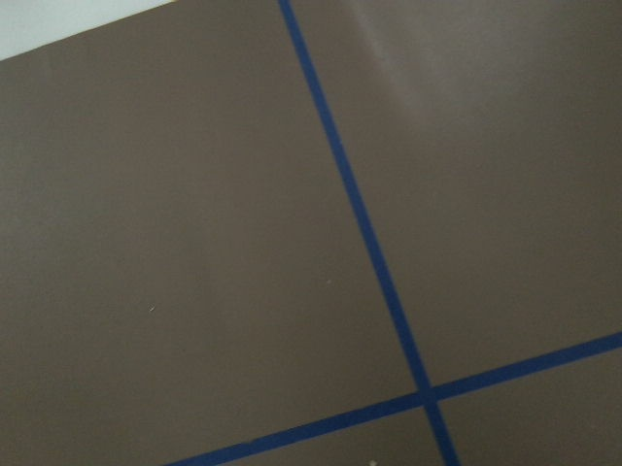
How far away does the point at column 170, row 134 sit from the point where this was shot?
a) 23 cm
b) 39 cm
b) 39 cm
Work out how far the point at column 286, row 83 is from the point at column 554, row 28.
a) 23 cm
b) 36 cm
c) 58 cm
a) 23 cm
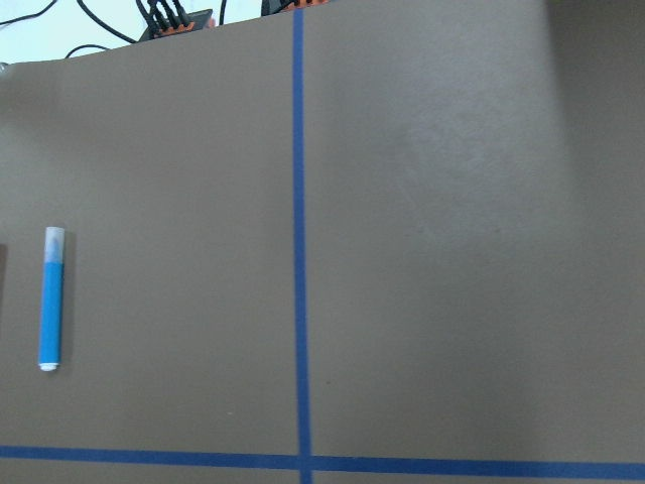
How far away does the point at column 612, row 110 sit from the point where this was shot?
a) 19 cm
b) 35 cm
b) 35 cm
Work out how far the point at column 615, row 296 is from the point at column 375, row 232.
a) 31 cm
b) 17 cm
b) 17 cm
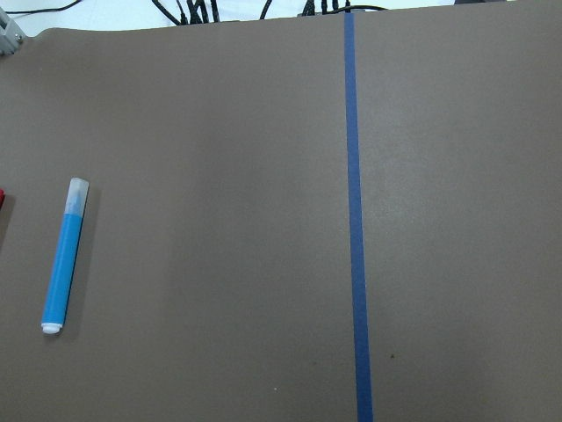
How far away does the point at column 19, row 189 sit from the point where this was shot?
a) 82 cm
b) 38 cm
b) 38 cm
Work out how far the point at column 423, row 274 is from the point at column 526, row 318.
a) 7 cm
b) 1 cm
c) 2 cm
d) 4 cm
a) 7 cm
